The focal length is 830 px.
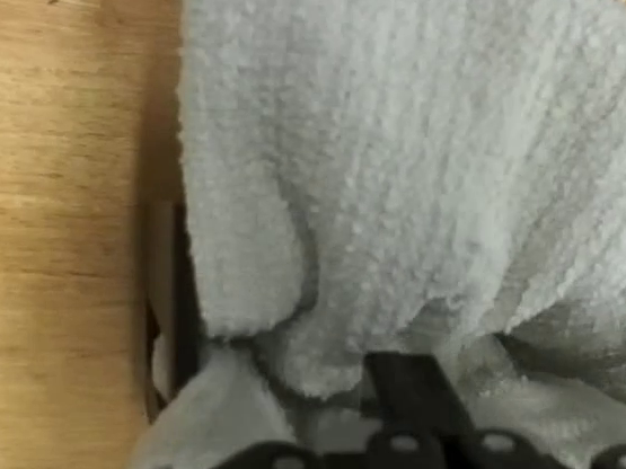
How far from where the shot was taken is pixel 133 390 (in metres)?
0.302

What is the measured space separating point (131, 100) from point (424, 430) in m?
0.199

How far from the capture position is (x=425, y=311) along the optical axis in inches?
7.10

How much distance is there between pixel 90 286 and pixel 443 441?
7.60 inches

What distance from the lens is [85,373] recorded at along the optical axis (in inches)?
11.71

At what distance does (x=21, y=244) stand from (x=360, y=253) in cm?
16.0

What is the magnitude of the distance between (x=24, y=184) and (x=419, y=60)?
17.0 centimetres

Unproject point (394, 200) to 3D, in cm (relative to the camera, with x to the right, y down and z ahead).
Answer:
(1.7, -0.7, 17.5)

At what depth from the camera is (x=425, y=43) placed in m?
0.173

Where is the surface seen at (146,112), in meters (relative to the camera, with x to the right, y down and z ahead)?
(-0.060, -0.044, 0.298)

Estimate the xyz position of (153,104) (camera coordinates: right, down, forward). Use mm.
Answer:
(-58, -47, 299)

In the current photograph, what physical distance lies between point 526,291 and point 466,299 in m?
0.013

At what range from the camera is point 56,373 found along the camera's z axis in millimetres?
295

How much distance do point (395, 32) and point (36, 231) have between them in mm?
169

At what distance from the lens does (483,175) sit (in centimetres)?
17.5

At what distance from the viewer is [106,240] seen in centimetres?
29.7

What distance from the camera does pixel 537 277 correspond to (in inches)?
7.03

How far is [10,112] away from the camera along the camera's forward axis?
11.29 inches

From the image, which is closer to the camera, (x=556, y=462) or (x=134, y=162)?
(x=556, y=462)
